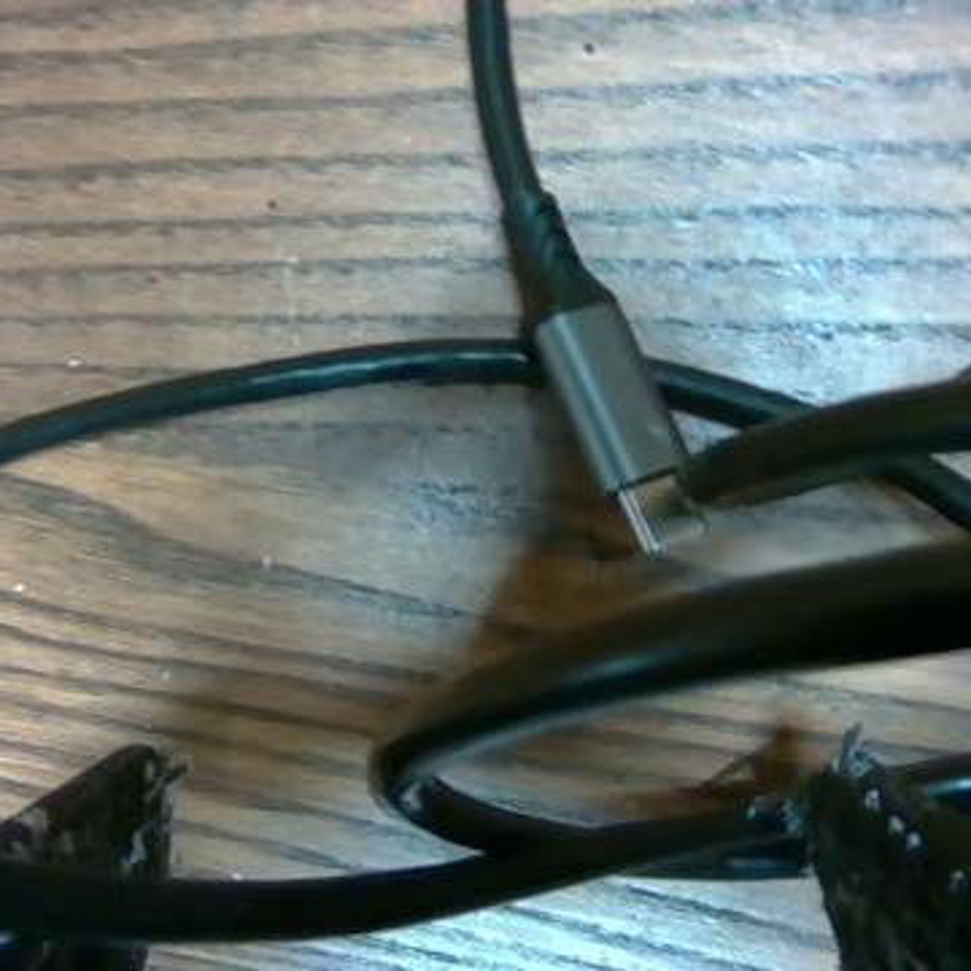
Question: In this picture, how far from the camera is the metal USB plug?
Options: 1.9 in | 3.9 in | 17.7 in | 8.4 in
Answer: 3.9 in

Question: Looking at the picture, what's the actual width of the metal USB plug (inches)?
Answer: 0.4 in

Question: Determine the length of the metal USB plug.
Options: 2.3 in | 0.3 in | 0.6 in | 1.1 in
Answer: 1.1 in

